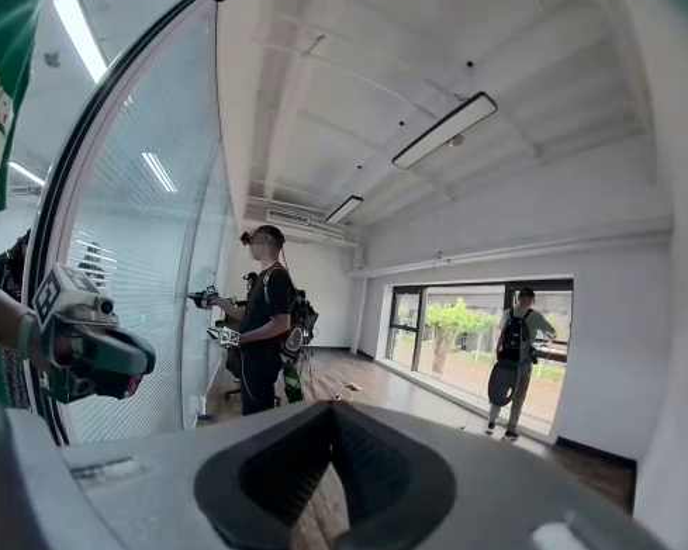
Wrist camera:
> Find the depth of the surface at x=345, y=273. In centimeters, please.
512.7 cm
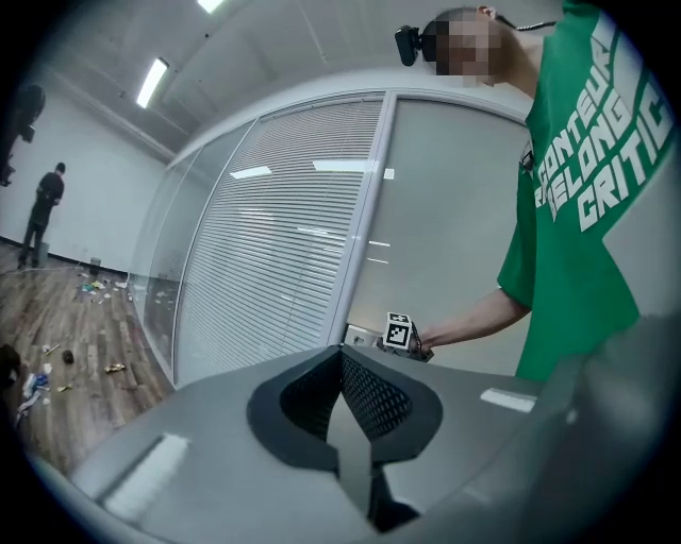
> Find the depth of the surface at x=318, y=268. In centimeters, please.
57.4 cm
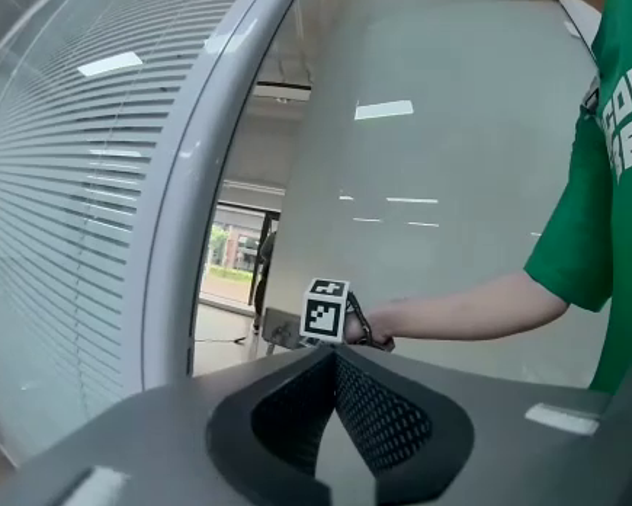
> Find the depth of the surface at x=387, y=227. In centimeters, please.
100.4 cm
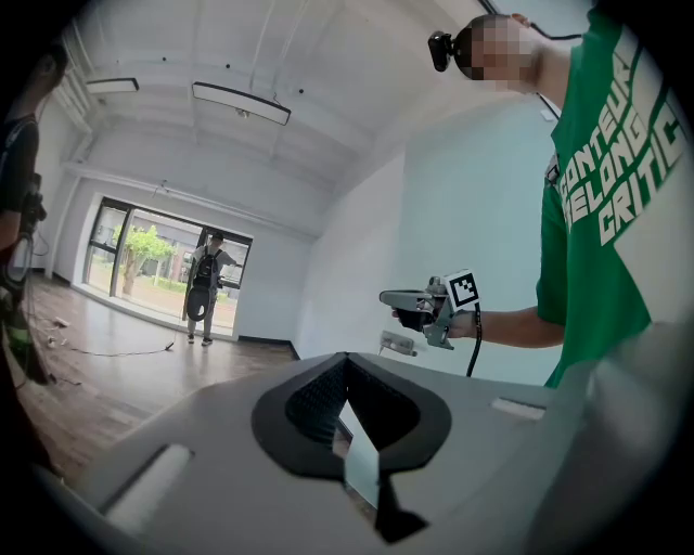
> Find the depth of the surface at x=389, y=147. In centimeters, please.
169.6 cm
